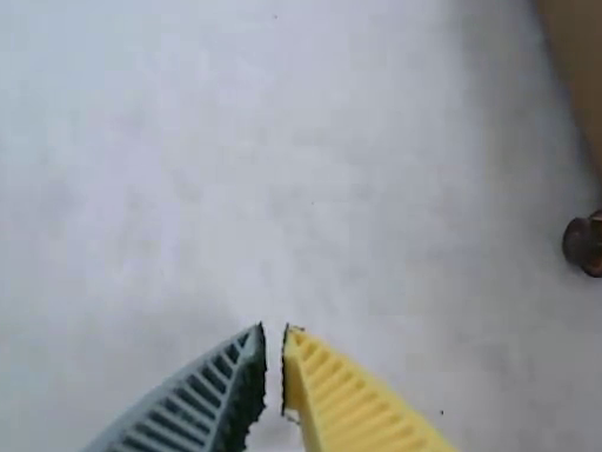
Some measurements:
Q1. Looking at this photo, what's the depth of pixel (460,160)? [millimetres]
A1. 185mm.

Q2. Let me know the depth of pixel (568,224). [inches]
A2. 6.8in.

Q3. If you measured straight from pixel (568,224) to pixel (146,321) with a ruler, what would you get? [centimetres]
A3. 13.7cm.

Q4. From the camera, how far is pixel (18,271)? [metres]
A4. 0.162m.

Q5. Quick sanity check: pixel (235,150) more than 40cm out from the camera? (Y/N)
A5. N.

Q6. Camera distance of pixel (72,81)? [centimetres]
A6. 18.9cm.

